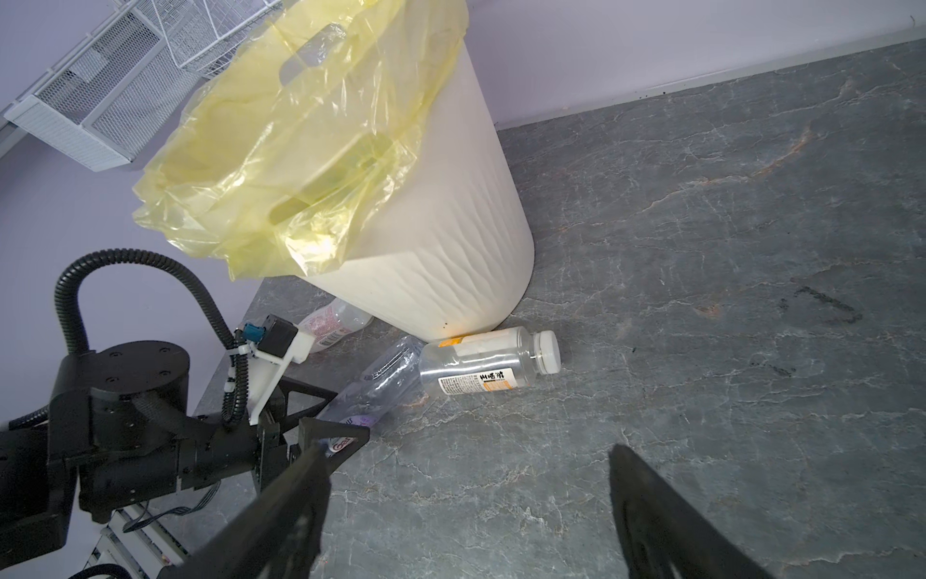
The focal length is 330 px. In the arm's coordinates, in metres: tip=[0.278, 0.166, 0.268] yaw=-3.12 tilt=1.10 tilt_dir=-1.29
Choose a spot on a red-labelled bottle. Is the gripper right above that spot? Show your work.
Red-labelled bottle: pixel (327, 321)
Going straight down, the gripper lands at: (594, 489)
Offset right in the picture ~ -0.316 m
Offset up in the picture ~ 0.197 m
Picture right, in the arm's axes = (cos(yaw), sin(yaw)) = (cos(-3.12), sin(-3.12)) = (-1.000, -0.022)
Picture up, in the arm's axes = (-sin(yaw), cos(yaw)) = (0.022, -1.000)
Move = offset right * picture right + offset up * picture up = -0.316 * (-1.000, -0.022) + 0.197 * (0.022, -1.000) = (0.320, -0.190) m
Target = tip + move = (0.278, 0.166) + (0.320, -0.190) = (0.598, -0.024) m
Length of the move = sqrt(0.320**2 + (-0.190)**2) = 0.372 m
Lined up (within 0.02 m)? 0.372 >= 0.02, so no
